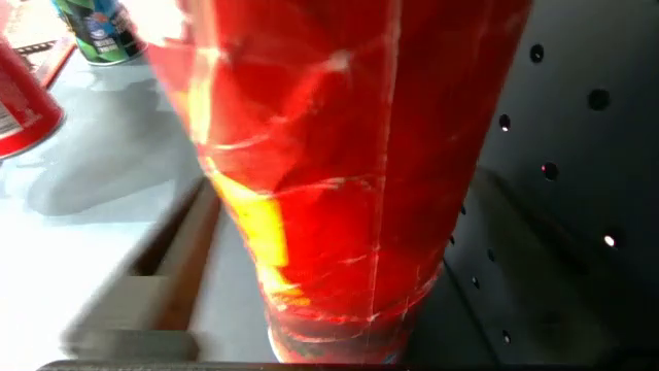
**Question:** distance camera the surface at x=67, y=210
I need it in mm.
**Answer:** 242

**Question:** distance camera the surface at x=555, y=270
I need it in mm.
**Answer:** 80

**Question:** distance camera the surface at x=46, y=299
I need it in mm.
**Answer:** 197

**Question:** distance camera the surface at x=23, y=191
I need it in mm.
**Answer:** 258

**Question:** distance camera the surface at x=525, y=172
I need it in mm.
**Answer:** 109

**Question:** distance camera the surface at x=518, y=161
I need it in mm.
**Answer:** 112

